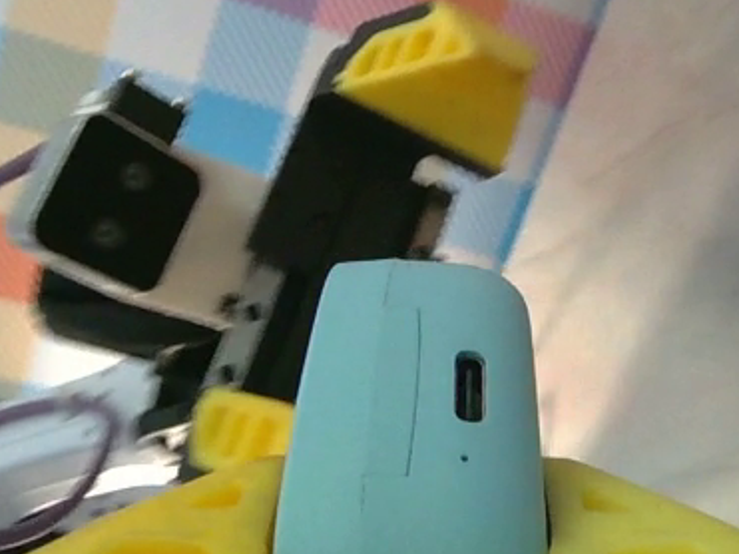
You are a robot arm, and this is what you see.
Question: Check whether the case seen at (405, 485) lies at a greater depth than the spot at pixel (584, 130). True or false?
Answer: False

Question: Ranking the spot at pixel (345, 361) and the spot at pixel (339, 250) by distance from the camera, which comes out farther? Answer in a sentence.
Answer: The spot at pixel (339, 250) is further away.

Question: If I'm looking through this camera, how far away is the spot at pixel (188, 36) (mm)? A rough figure will do. Tell me briefly.
Answer: 715 millimetres or so.

Question: Who's farther from the camera here, the spot at pixel (526, 517) or the spot at pixel (720, 315)? Tell me briefly.
Answer: Farther: the spot at pixel (720, 315)

